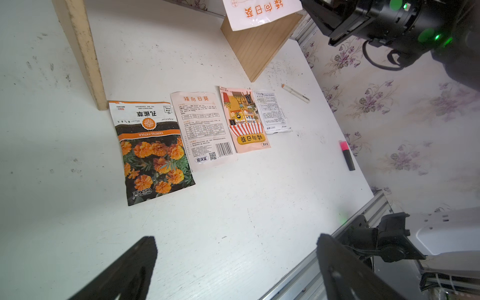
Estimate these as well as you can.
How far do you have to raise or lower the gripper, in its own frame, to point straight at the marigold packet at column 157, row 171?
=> 82 millimeters down
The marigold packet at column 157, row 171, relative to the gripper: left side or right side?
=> Left
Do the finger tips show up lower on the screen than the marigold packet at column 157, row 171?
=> Yes
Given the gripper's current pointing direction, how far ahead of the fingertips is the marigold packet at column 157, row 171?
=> 188 millimeters
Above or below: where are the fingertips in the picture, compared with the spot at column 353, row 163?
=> Below
